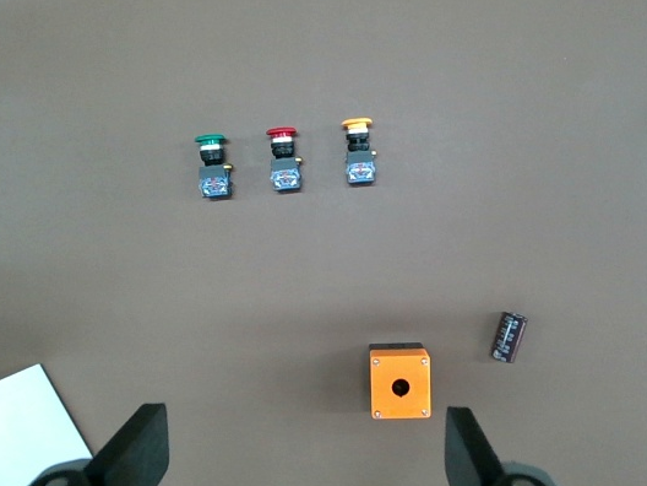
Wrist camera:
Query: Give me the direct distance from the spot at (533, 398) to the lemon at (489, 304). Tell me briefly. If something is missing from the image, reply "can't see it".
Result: can't see it
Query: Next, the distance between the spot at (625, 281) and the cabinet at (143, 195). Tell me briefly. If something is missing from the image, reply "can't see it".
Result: can't see it
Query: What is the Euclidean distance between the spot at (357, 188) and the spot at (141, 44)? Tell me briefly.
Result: Around 34.0 cm.
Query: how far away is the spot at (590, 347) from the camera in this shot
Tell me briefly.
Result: Maybe 61.6 cm.
